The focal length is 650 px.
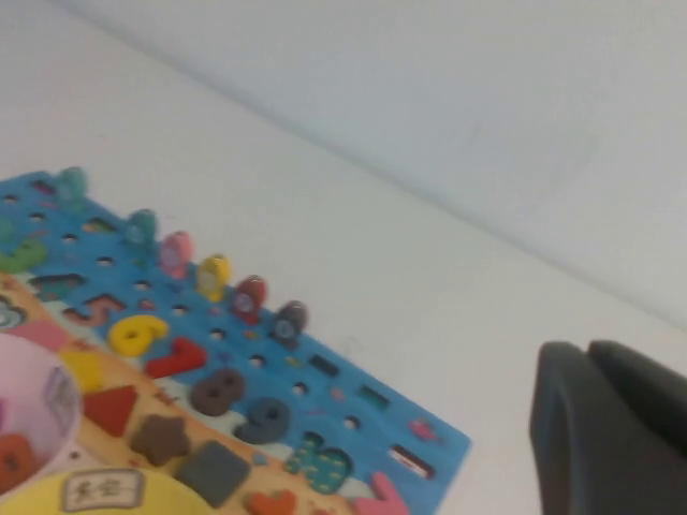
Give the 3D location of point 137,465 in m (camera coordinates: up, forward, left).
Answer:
(-0.112, 0.364, 0.110)

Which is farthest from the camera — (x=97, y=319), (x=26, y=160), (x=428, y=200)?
(x=428, y=200)

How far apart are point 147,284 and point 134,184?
0.471ft

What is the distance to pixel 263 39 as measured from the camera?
735 mm

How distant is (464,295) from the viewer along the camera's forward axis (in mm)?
588

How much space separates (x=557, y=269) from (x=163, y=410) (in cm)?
44.1

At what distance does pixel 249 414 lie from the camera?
409mm

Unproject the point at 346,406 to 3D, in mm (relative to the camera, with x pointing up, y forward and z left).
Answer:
(-96, 439, -8)

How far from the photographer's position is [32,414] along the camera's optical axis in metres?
0.363

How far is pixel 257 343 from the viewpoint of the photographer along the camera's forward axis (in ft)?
1.525

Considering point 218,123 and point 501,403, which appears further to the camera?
point 218,123

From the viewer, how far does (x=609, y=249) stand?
25.70 inches

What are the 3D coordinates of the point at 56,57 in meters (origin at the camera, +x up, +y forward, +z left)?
(0.242, 0.762, 0.324)

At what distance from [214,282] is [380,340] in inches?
5.36

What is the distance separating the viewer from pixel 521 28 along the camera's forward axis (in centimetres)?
60.2

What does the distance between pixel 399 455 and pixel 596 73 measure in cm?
39.2

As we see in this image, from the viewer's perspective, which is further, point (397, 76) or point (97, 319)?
point (397, 76)

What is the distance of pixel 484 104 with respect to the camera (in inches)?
25.54

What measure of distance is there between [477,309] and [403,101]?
0.247 m

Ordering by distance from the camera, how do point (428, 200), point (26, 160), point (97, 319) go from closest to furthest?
1. point (97, 319)
2. point (26, 160)
3. point (428, 200)

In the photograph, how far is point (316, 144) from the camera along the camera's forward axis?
764mm

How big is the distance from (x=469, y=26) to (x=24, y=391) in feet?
1.628

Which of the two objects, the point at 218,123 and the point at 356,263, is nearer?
the point at 356,263
